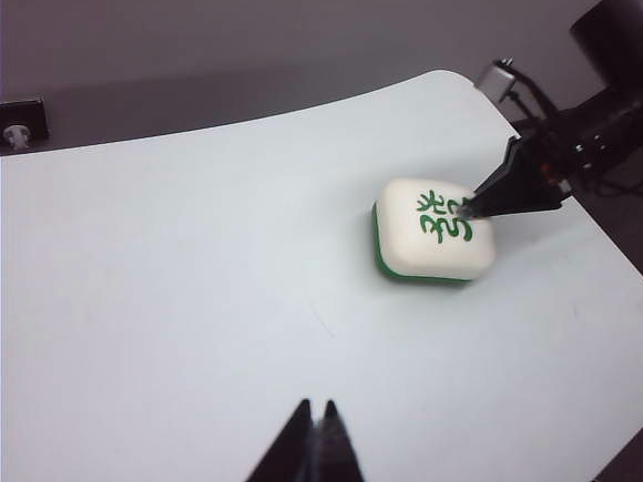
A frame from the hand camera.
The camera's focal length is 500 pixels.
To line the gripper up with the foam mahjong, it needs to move 0.065 m right.
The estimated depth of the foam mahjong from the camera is 0.427 m.
